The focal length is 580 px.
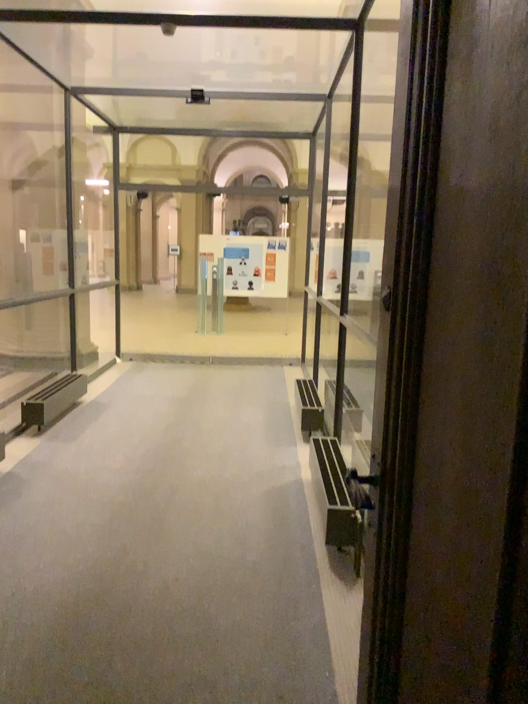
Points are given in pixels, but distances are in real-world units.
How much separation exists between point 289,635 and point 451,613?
5.58 feet

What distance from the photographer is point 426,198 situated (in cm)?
112

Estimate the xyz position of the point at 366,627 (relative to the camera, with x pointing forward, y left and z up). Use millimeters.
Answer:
(1548, -273, -749)

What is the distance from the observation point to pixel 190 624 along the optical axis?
254 cm

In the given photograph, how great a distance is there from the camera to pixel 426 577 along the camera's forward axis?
111cm

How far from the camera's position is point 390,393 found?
1.34m

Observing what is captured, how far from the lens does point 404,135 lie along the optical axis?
4.17 ft

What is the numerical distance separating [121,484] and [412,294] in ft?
10.7

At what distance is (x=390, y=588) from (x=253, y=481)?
289 centimetres

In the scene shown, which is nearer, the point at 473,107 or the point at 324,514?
the point at 473,107

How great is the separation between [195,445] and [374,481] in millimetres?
3457

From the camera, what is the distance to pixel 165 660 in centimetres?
231

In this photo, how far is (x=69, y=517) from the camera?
349 centimetres

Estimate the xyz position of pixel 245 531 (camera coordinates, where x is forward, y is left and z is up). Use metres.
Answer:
(3.42, 0.11, -1.09)

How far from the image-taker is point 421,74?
114cm

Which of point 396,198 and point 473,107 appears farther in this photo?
point 396,198

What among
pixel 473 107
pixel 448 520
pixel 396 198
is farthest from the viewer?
pixel 396 198

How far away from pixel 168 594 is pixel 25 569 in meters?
0.76

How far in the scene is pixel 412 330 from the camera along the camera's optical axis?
3.88ft

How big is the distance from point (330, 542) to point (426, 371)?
2.28 meters

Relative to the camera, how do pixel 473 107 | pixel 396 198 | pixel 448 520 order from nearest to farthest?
pixel 473 107 < pixel 448 520 < pixel 396 198

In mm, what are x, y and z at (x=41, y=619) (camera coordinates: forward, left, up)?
(2537, 962, -1192)
